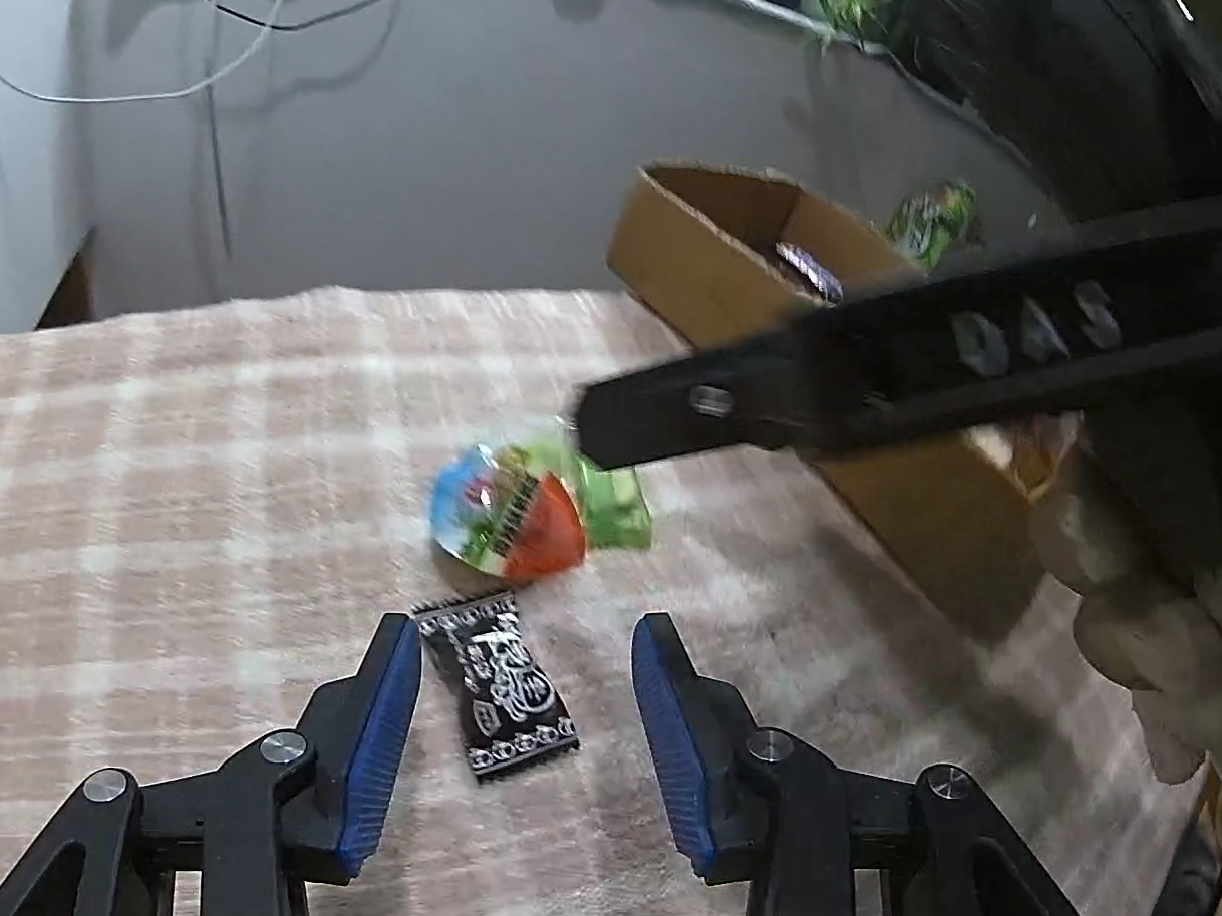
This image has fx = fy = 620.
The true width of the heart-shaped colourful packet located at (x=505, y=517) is 4.2cm.
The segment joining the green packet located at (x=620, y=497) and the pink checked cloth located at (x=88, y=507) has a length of 17.0cm.
